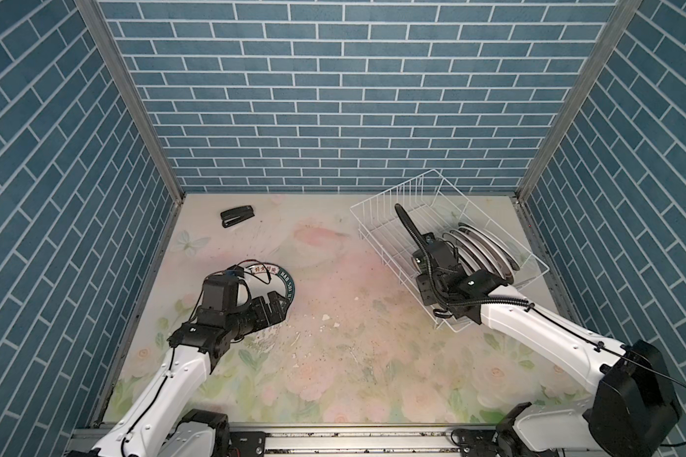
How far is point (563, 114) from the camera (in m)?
1.025
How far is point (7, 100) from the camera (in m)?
0.618
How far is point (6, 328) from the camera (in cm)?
61.5
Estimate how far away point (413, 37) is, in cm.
87.2
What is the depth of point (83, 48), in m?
0.820
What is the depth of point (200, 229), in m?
1.138
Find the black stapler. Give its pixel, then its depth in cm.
(231, 217), 113.5 cm
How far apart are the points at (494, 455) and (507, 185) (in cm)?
84.2
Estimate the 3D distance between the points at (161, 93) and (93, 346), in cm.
66.4
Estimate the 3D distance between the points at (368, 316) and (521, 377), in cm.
39.2
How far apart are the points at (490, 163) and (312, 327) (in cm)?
77.0
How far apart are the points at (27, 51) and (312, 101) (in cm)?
60.3
